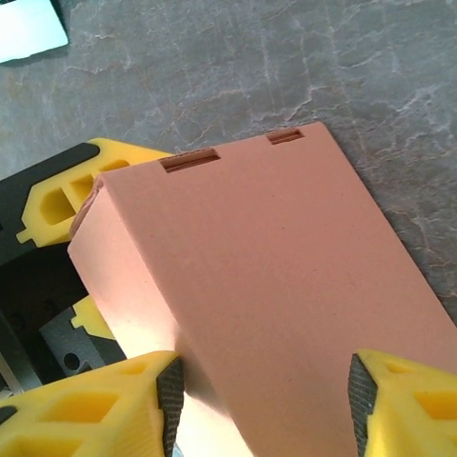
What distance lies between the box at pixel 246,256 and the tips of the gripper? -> That's about 0.030 m.
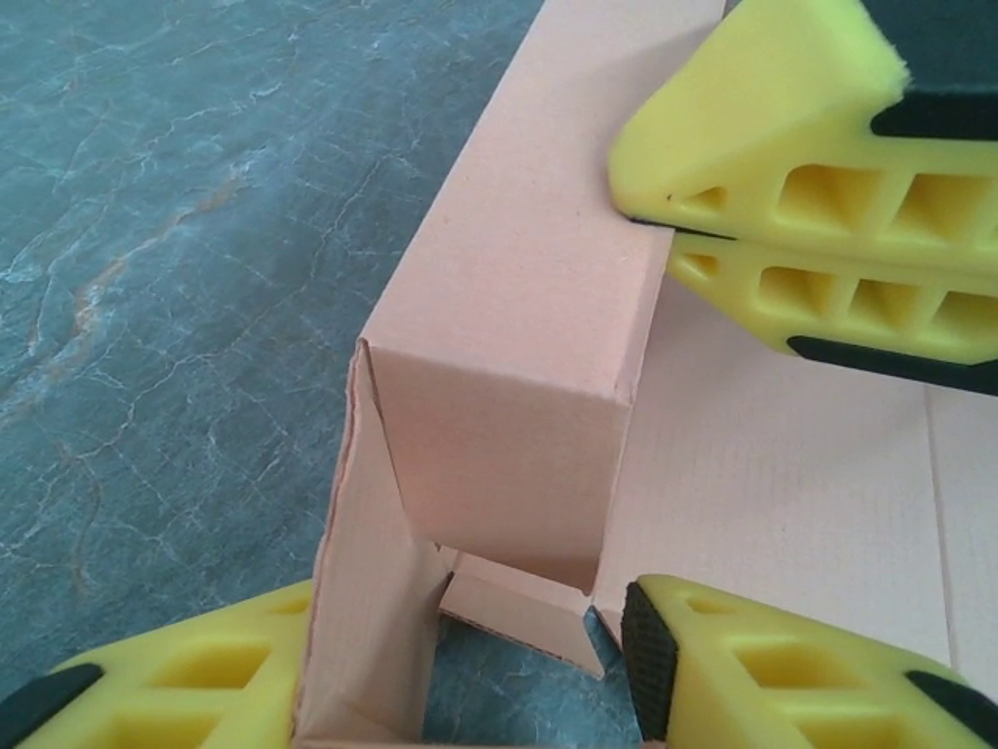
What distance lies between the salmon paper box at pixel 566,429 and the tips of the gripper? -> That's about 0.032 m.
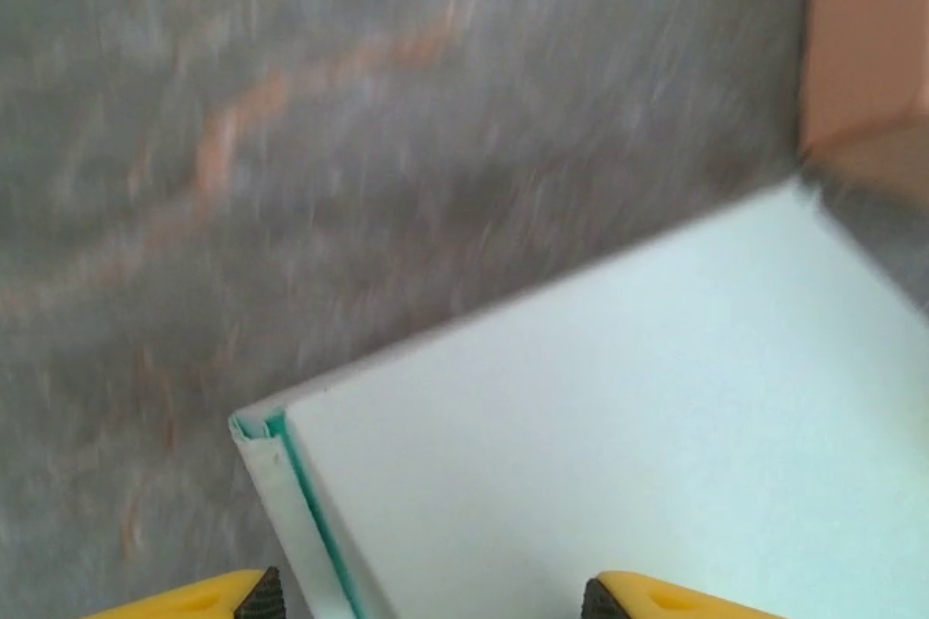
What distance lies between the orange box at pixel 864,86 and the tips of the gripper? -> That's about 0.220 m.
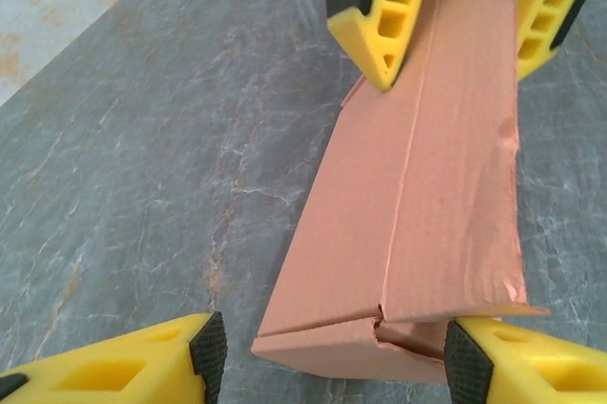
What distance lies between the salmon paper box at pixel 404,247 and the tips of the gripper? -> That's about 0.032 m.
